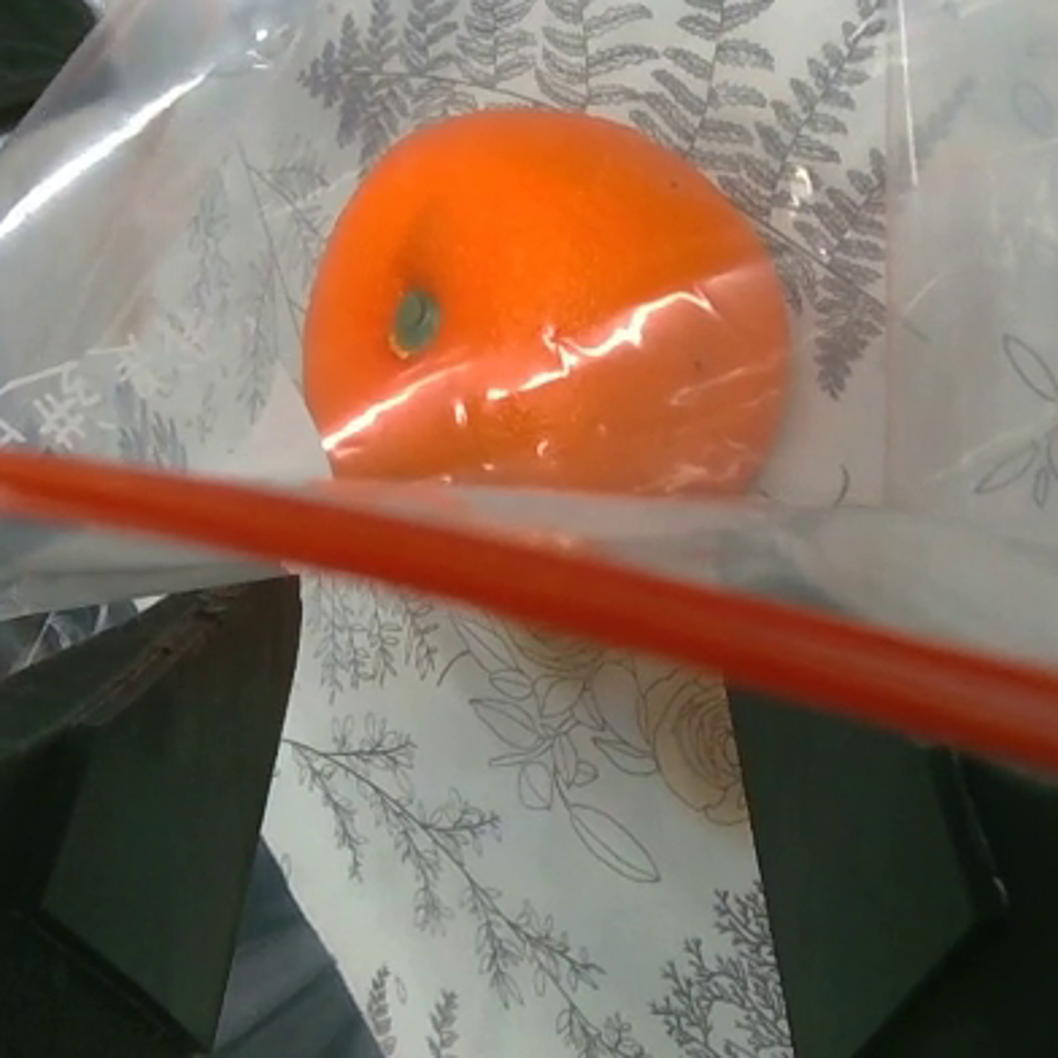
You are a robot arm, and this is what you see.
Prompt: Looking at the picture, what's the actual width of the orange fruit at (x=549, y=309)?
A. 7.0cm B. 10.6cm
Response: A.

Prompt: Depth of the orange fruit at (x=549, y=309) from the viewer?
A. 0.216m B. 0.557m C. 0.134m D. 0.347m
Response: C.

